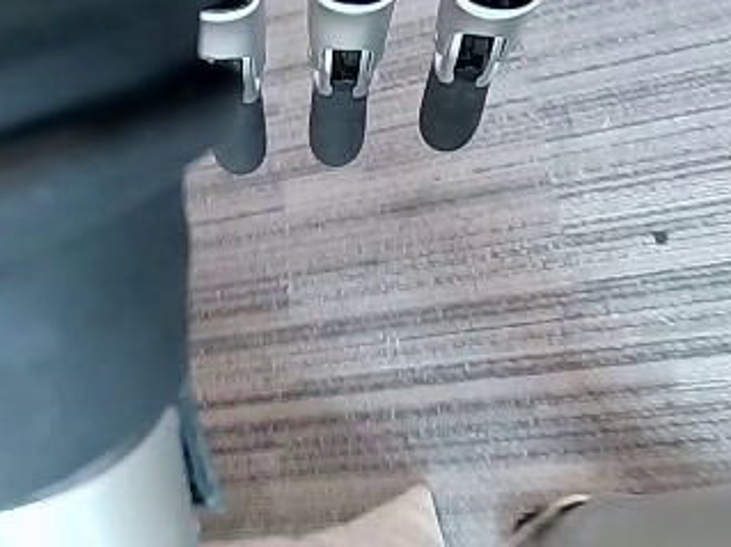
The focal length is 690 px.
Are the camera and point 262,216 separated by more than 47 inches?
No.
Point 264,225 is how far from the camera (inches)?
24.3 inches.
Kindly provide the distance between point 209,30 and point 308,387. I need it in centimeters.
46.7 centimeters.
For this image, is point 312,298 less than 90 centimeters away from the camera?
Yes.
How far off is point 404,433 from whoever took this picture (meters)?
0.542 meters.
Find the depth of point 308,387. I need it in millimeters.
567 millimeters.
